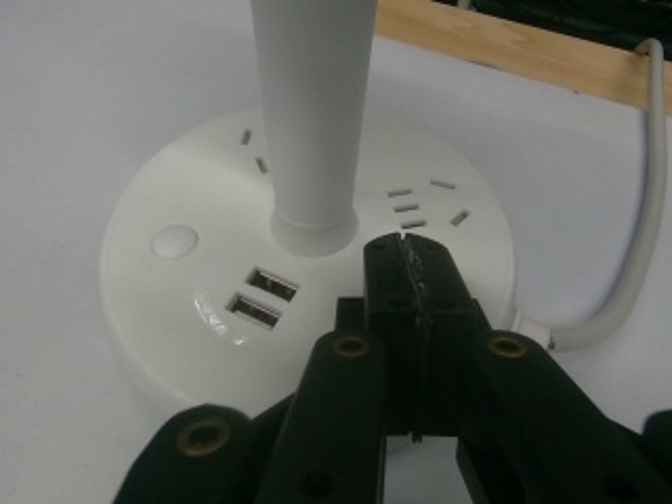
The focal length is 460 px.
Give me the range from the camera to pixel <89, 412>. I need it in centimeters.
Roughly 12.7 centimeters
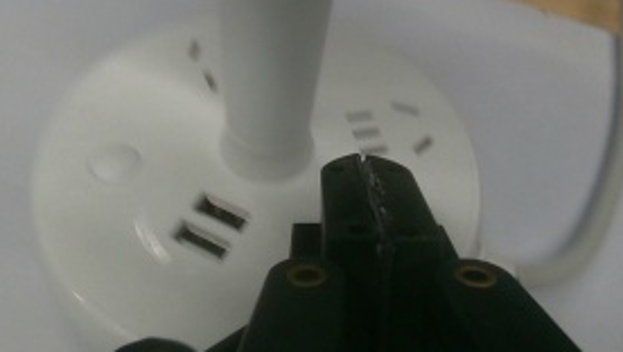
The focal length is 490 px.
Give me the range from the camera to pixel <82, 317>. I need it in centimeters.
Roughly 10.3 centimeters
